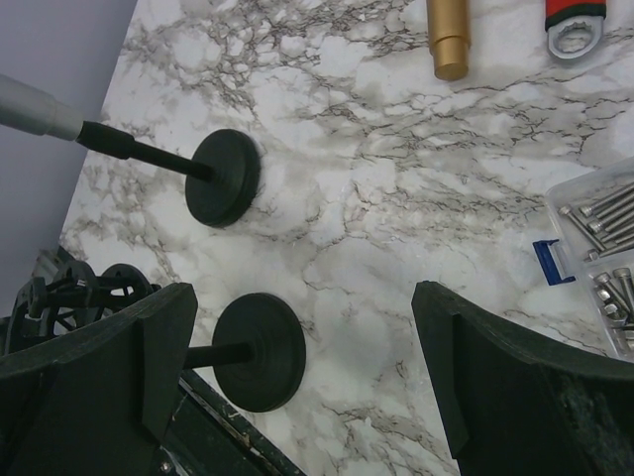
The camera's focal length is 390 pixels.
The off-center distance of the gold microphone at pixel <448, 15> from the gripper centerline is 10cm to the right.
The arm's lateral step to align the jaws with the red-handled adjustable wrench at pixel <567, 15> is 17cm to the right.
